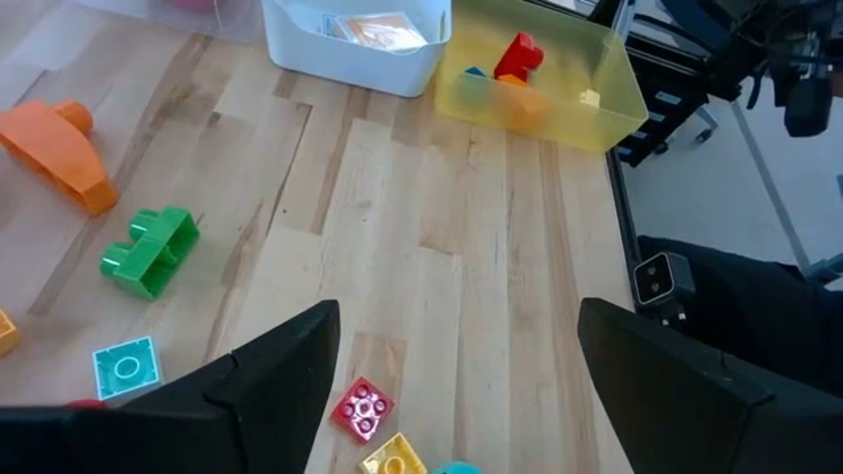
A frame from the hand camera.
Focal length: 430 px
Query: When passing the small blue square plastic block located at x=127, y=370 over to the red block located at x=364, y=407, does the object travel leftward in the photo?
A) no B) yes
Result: A) no
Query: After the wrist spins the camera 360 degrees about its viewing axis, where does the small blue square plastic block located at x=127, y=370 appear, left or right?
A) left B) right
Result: A) left
